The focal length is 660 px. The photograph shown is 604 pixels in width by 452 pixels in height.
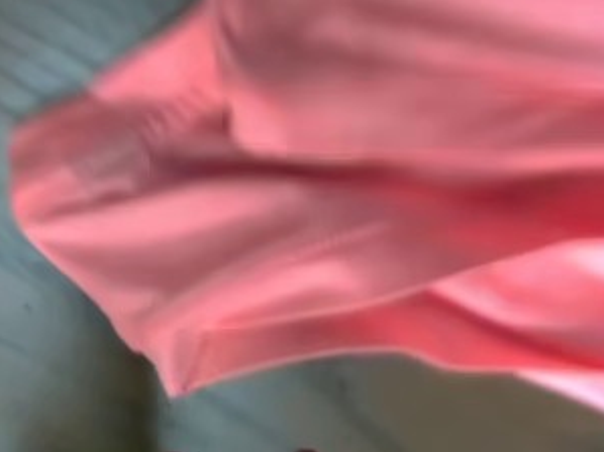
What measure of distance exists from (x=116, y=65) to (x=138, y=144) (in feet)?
0.067

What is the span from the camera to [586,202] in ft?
0.602

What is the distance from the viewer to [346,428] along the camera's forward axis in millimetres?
225

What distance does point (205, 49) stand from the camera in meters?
0.157

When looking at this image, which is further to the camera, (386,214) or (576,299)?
(576,299)

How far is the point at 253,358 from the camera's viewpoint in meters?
0.198

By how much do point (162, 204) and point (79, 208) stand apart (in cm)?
2.2

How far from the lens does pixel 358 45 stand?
0.526 feet

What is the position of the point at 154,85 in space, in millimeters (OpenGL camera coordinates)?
(-37, 35, -161)

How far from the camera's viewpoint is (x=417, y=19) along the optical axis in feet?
0.521

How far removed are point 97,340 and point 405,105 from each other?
11.4 cm

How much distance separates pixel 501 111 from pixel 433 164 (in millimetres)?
21

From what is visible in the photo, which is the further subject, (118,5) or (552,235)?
(552,235)

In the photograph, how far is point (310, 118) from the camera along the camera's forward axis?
16.6cm

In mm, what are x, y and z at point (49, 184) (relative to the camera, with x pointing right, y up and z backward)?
(-67, 11, -168)

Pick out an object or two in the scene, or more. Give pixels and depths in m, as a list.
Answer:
- pink cloth (487,128): 0.173 m

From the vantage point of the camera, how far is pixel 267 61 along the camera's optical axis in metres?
0.159

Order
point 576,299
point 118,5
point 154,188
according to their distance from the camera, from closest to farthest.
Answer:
point 118,5 → point 154,188 → point 576,299
